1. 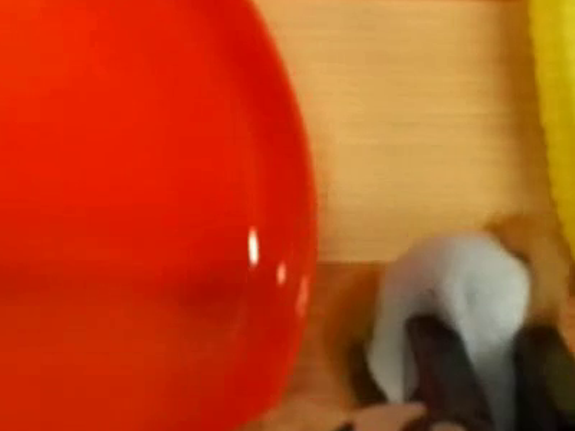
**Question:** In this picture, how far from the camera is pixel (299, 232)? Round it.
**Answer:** approximately 9 in

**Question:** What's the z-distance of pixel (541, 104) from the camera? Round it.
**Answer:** approximately 9 in

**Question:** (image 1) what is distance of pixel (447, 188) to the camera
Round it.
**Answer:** approximately 10 in

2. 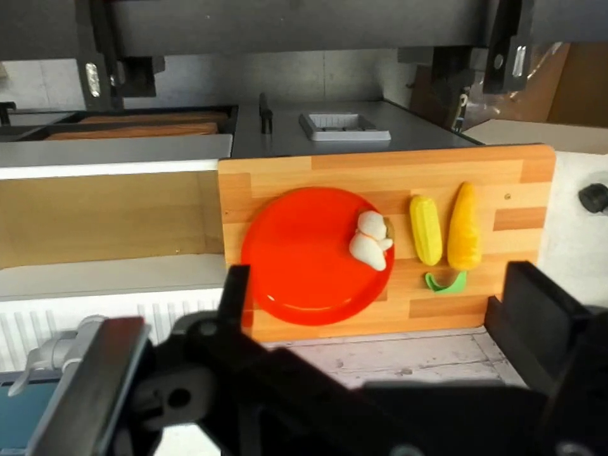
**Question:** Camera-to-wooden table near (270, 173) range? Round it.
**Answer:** approximately 21 in

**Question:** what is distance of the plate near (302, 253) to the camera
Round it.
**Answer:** approximately 22 in

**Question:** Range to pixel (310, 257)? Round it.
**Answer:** approximately 22 in

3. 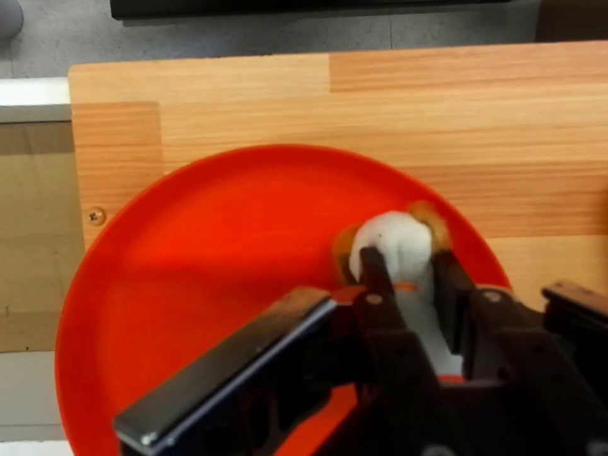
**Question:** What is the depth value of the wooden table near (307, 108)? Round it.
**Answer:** approximately 8 in

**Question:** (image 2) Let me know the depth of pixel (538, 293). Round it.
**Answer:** approximately 5 in

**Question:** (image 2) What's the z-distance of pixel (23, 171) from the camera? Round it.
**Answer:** approximately 22 in

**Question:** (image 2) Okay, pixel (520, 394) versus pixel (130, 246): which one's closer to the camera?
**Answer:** pixel (520, 394)

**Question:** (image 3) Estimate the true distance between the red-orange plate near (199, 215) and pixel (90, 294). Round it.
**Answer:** approximately 2 in

